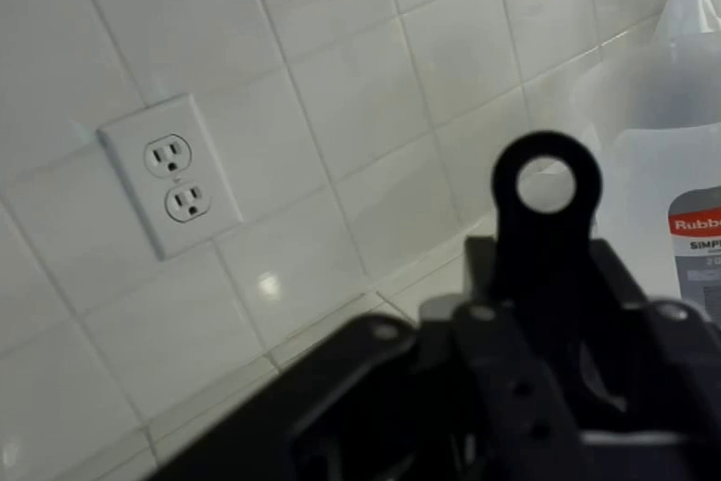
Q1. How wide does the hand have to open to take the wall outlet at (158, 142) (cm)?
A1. 6.9 cm.

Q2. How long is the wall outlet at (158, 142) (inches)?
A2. 4.4 in.

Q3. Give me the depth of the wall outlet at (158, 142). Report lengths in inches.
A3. 19.8 in.

